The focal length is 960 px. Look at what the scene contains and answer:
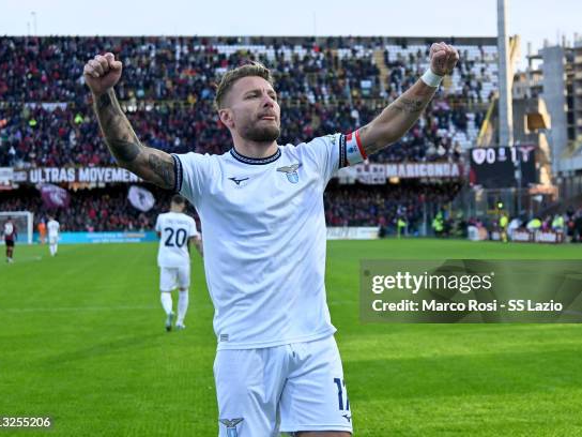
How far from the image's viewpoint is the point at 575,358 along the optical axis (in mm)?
11676

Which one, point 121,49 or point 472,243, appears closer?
point 472,243

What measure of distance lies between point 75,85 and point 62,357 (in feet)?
206

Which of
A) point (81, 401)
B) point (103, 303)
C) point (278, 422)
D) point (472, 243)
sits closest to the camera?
point (278, 422)

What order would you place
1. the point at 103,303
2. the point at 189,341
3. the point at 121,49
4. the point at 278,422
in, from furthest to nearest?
the point at 121,49 > the point at 103,303 > the point at 189,341 > the point at 278,422

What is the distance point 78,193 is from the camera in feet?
230

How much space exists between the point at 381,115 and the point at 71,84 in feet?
232

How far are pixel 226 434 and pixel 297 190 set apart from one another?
118 cm

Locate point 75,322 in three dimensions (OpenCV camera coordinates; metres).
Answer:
(-3.69, 1.79, 16.38)

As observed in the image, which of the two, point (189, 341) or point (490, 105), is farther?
point (490, 105)

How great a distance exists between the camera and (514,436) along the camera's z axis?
7689 millimetres

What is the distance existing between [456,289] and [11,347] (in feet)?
20.4

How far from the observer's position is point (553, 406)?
8.80 m

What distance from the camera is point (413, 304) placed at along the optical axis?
1594 centimetres

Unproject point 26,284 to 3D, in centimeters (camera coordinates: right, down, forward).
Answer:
(-711, 177, 2571)

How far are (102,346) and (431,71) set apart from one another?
9.58 metres

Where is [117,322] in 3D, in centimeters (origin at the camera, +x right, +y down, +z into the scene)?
(-295, 177, 1625)

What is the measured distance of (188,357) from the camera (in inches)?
481

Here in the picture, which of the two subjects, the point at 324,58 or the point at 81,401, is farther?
the point at 324,58

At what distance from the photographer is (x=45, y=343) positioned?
13849 mm

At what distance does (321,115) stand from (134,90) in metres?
14.4

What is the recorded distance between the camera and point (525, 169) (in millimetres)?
50970

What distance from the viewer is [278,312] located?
4.38m
